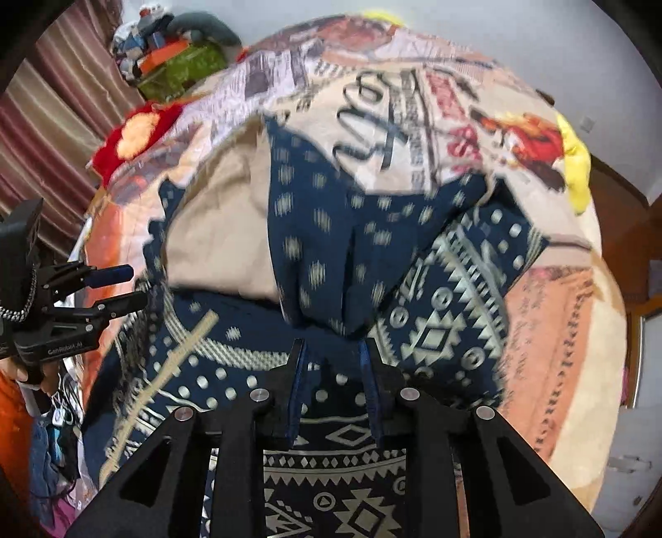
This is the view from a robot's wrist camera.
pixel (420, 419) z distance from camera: 2.5 inches.
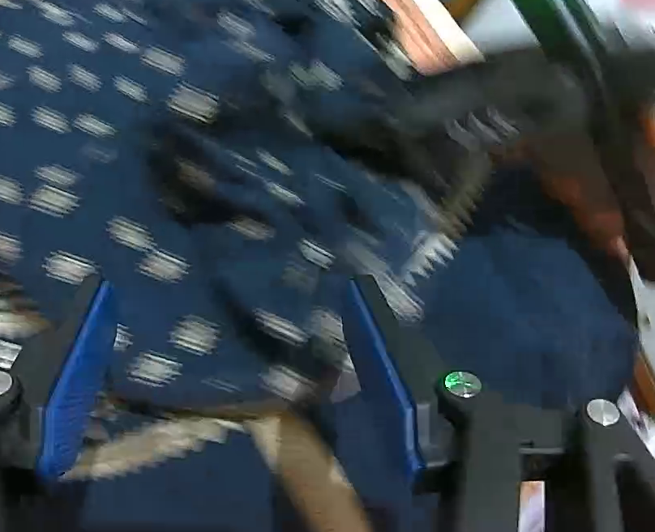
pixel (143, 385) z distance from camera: 6.2 inches.
